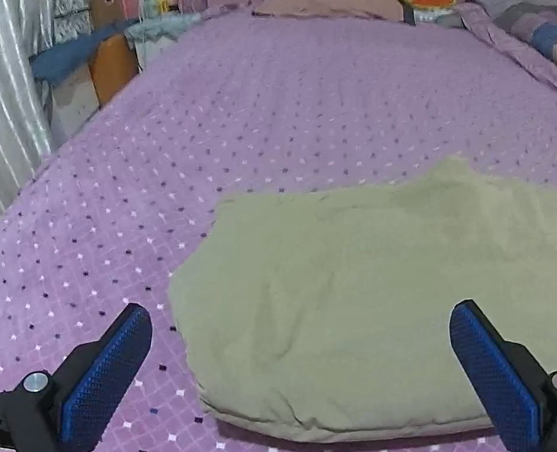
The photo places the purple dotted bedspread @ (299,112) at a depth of 0.75 m.
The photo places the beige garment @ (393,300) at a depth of 0.27 m.
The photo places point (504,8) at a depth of 1.18 m.
